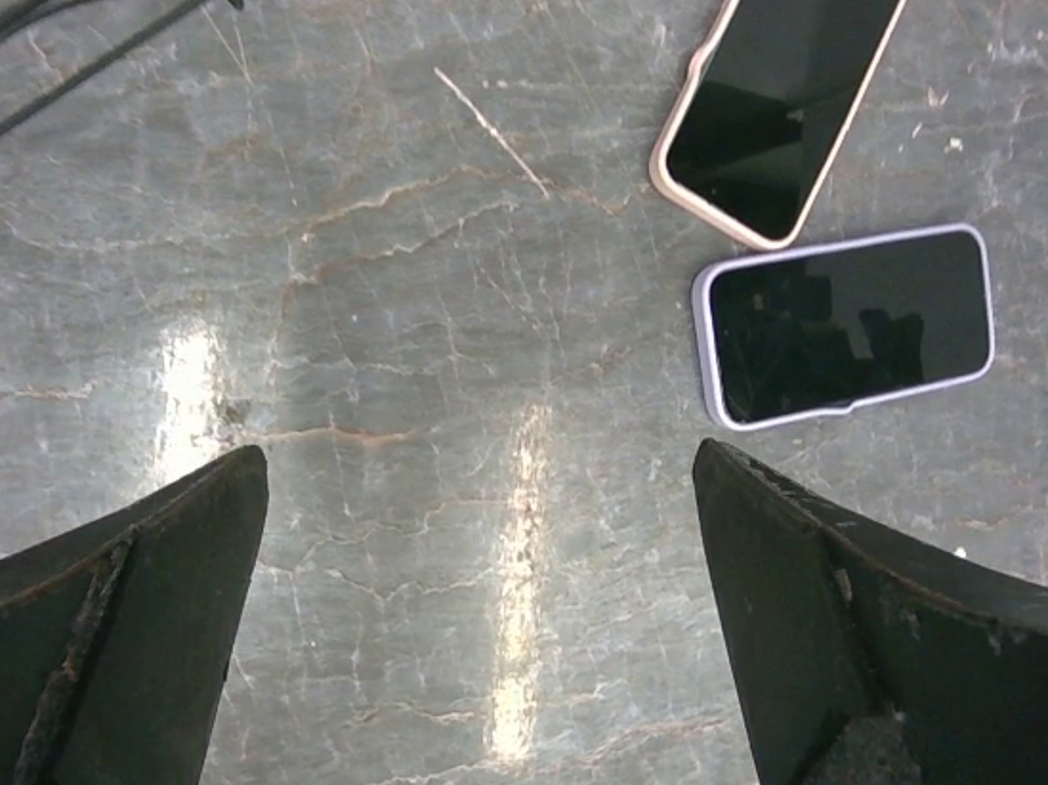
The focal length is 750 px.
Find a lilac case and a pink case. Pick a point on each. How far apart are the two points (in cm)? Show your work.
Lilac case: pixel (844, 323), depth: about 34.0 cm
Pink case: pixel (783, 67), depth: about 32.8 cm
Offset across the image: about 11.7 cm
Depth offset = 34.0 - 32.8 = 1.2 cm
Distance = sqrt(offset across the image^2 + depth offset^2) = sqrt(11.7^2 + 1.2^2) = 11.8 cm
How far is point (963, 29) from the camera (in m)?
0.36
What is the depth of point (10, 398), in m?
0.28
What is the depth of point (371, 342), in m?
0.31
